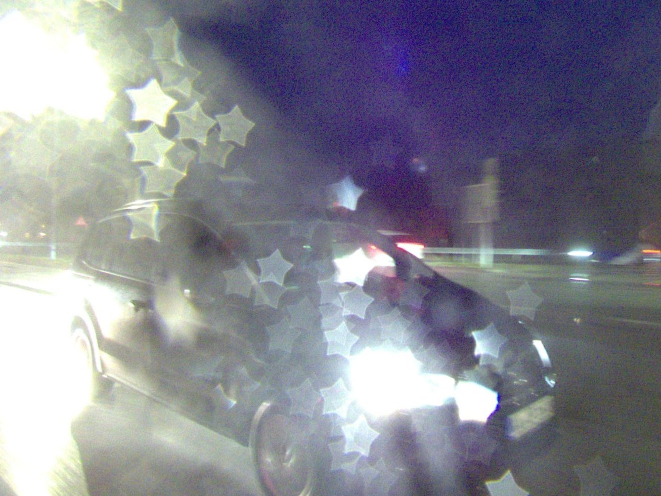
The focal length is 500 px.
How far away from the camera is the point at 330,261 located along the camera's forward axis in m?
4.65

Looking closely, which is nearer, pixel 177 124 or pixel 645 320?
pixel 177 124

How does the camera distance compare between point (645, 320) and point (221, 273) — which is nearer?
point (221, 273)

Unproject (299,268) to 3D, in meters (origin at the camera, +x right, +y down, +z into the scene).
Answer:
(-0.28, 0.18, 4.79)

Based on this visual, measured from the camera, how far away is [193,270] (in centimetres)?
595

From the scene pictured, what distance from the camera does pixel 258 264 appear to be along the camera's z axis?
16.7 feet

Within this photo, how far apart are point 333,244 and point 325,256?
0.48ft

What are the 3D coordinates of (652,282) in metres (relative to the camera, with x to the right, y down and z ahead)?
(9.29, 1.00, 13.76)

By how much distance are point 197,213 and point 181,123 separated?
1.31m

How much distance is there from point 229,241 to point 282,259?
0.65 meters

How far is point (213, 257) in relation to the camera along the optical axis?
614 cm

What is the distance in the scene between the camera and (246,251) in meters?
5.07

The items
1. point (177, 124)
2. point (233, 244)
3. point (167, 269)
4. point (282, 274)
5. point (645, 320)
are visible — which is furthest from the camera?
point (645, 320)

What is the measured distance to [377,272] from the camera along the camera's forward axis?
172 inches

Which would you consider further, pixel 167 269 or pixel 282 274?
pixel 167 269

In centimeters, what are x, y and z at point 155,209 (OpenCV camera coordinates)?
(-129, -29, 392)

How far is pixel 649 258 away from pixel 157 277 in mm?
25368

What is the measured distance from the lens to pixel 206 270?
599cm

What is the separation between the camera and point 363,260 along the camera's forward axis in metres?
4.62

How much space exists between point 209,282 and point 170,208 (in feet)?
6.03

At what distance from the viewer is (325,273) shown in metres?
4.67

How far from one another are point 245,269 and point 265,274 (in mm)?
269

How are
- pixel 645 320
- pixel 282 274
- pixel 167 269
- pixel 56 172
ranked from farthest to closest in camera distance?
pixel 56 172 > pixel 645 320 > pixel 167 269 > pixel 282 274
